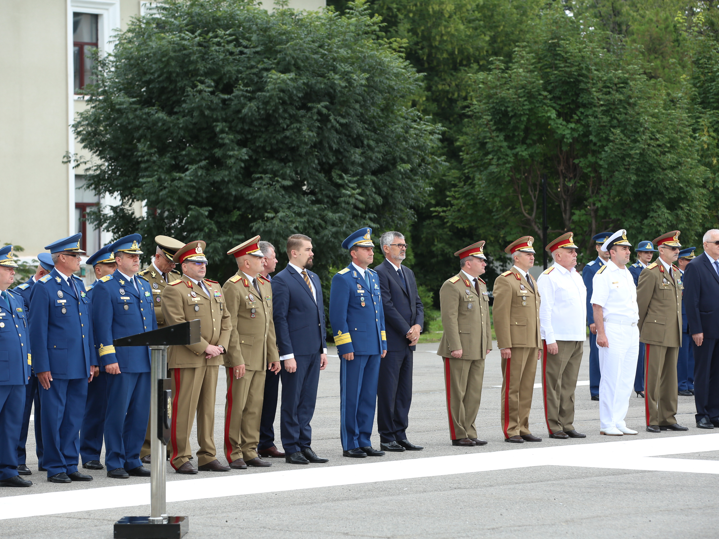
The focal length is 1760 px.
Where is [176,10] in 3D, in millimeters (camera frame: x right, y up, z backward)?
(-4784, 6794, -45925)

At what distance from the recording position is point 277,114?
43.4 meters

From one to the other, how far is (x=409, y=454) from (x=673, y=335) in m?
4.48

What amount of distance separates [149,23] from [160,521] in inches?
1426

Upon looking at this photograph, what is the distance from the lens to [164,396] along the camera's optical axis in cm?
1132

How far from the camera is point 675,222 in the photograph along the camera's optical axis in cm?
5178

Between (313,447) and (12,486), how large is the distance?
4576 mm

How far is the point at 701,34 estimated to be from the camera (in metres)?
66.5

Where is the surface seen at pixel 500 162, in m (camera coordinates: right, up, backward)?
(4.43, 3.39, -55.43)

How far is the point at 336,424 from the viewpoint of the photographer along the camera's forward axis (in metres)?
21.6

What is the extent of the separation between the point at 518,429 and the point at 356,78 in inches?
1062

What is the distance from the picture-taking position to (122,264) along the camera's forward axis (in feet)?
53.8

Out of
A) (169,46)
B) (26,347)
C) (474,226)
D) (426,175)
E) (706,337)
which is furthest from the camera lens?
(474,226)

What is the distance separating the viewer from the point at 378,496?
1346 cm

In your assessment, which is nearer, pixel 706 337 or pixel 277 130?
pixel 706 337

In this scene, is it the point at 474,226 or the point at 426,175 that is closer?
the point at 426,175

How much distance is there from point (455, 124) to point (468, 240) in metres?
4.83

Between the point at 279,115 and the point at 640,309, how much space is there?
23682 millimetres

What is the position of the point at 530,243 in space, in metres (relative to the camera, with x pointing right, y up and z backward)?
(1.92, 0.29, -19.80)

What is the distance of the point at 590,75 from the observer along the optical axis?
53689mm

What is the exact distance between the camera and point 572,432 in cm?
1910

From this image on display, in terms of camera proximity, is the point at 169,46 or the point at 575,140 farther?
the point at 575,140

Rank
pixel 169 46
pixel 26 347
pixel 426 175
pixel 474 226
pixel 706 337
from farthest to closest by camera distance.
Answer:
pixel 474 226
pixel 426 175
pixel 169 46
pixel 706 337
pixel 26 347
